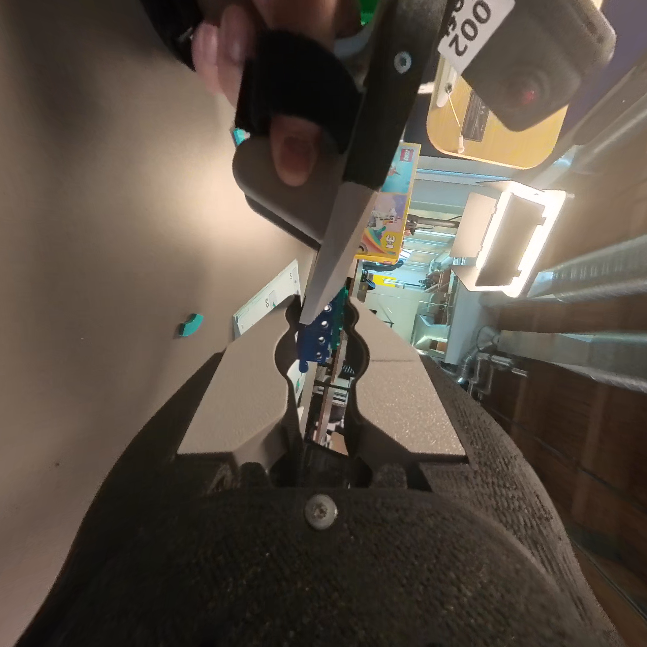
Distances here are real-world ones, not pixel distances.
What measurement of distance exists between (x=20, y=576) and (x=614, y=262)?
327.9 centimetres

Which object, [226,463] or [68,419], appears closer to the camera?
[226,463]

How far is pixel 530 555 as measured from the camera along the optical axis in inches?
1.84

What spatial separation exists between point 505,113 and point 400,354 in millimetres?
154

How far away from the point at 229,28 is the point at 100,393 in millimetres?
157

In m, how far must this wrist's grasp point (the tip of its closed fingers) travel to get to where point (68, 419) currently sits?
0.125

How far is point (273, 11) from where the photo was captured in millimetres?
89

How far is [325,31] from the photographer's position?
0.094m

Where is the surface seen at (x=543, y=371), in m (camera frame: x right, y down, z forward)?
(2.917, 0.636, 3.595)

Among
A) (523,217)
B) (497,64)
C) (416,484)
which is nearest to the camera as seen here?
(416,484)

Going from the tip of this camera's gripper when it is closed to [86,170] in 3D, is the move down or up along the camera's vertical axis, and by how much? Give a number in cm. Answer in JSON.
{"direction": "up", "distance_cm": 4.4}

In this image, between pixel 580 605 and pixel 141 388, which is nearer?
pixel 580 605

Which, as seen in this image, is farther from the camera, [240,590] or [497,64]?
[497,64]

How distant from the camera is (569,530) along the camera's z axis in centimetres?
262.0

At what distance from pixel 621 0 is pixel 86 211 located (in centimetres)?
192.4

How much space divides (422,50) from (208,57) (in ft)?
0.276

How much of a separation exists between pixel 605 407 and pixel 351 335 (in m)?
3.662

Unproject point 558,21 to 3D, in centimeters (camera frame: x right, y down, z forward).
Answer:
(9.6, -12.3, 11.1)

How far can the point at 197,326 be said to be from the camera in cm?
18.1

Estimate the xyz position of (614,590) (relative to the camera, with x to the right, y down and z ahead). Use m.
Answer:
(2.307, 2.123, 2.155)

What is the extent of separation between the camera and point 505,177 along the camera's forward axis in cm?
435.7

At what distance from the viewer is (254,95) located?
0.310ft

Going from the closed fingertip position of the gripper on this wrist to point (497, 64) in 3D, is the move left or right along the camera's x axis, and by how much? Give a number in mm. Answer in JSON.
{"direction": "right", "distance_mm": 85}

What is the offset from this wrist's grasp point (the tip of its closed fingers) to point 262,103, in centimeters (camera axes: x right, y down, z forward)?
(-2.1, -6.3, -5.9)

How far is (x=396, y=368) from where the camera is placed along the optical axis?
0.290ft

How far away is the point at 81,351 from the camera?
112 millimetres

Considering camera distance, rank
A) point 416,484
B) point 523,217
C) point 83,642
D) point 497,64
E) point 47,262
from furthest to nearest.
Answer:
point 523,217, point 497,64, point 47,262, point 416,484, point 83,642
